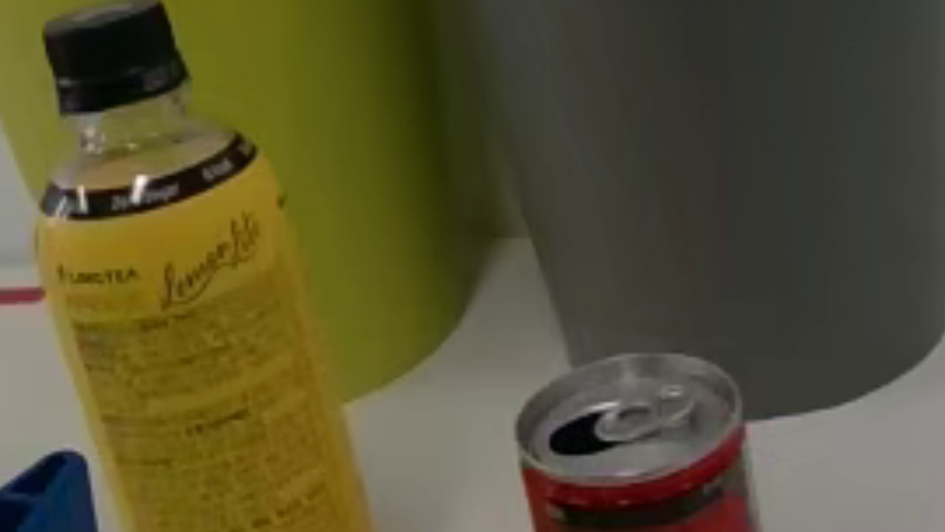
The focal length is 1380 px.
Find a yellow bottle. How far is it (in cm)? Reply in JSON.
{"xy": [211, 428], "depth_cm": 33.8}
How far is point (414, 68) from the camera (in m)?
0.561
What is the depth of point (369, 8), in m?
0.525
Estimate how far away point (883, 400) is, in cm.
48.8
